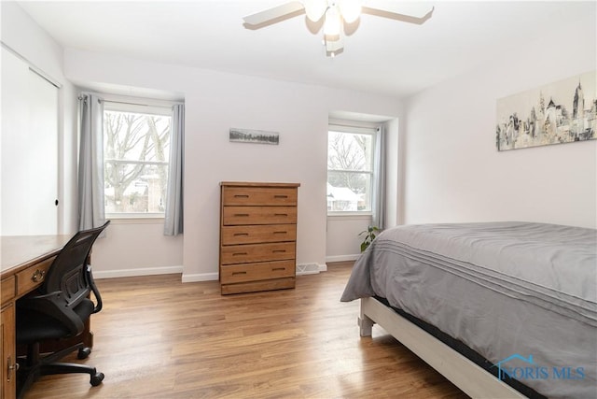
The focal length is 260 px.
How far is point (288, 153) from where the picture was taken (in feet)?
11.3

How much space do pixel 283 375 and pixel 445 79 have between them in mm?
3635

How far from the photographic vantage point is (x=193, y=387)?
1.44 metres

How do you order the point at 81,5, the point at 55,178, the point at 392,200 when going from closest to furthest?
the point at 81,5
the point at 55,178
the point at 392,200

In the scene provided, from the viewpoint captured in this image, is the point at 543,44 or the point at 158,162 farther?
the point at 158,162

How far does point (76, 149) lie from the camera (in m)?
3.00

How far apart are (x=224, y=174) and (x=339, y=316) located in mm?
2043

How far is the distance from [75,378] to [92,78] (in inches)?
110

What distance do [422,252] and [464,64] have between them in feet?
8.28

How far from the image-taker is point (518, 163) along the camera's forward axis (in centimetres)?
253

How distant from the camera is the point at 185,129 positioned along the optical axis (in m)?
3.07

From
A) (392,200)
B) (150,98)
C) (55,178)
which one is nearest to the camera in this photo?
(55,178)

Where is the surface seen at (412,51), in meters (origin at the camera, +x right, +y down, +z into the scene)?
(1.15, -1.49, 2.67)

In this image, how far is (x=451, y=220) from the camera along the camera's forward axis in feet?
10.7

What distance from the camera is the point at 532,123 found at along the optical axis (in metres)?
2.39

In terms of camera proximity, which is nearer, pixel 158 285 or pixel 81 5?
pixel 81 5

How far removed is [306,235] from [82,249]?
247 centimetres

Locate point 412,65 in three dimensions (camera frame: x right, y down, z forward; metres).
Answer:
(1.28, -1.49, 2.96)

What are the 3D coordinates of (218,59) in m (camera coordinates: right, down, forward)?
(-0.87, -1.53, 2.89)

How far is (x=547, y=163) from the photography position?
229 centimetres

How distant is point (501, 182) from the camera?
2682mm

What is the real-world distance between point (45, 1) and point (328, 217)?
3.64 metres

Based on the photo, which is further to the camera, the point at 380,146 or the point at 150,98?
the point at 380,146
